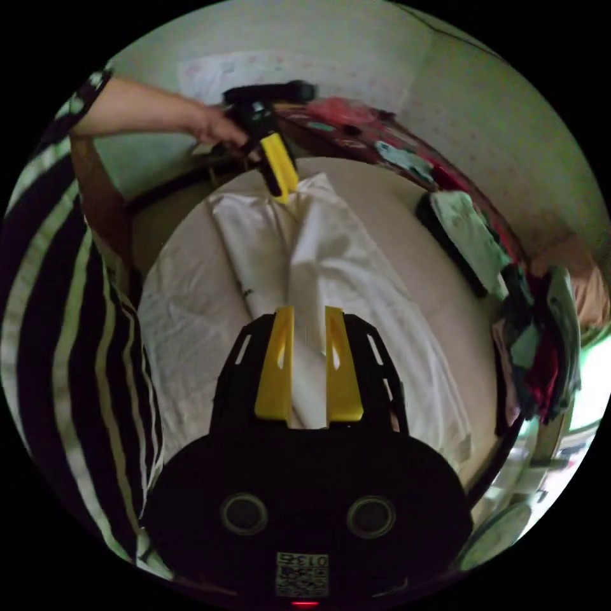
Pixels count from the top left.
- the point at (194, 203) distance to camera: 111 cm.
- the point at (376, 293) distance to camera: 25 cm.
- the point at (228, 223) distance to camera: 25 cm.
- the point at (182, 397) distance to camera: 17 cm.
- the point at (445, 429) distance to camera: 20 cm.
- the point at (240, 196) distance to camera: 27 cm.
- depth reading for the point at (205, 238): 24 cm.
